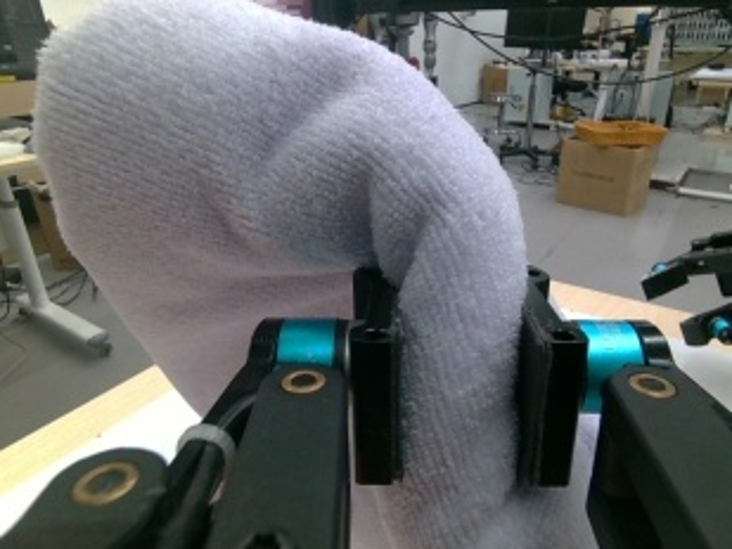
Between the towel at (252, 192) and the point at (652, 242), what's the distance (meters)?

2.621 meters.

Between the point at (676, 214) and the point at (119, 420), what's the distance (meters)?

2.961 meters.

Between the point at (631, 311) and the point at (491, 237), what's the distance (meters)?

0.585 meters.

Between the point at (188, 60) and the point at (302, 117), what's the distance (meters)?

0.020 meters.

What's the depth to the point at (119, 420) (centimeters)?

43.8 centimeters.

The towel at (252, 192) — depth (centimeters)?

9.0 centimeters.

